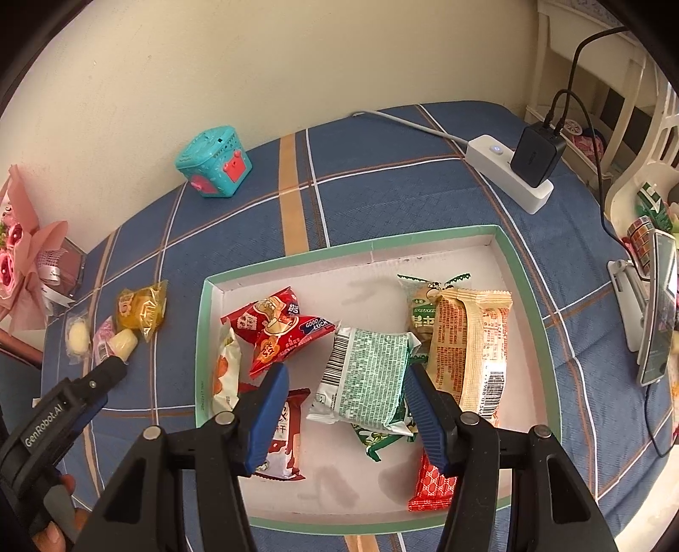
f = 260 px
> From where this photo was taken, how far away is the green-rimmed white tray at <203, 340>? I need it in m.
0.219m
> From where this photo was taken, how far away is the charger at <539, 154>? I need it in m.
0.177m
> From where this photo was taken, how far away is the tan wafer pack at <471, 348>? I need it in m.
0.142m
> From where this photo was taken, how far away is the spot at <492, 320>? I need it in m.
0.147m
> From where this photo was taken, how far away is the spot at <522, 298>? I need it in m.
0.187m
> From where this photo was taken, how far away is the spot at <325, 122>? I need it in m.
0.364m
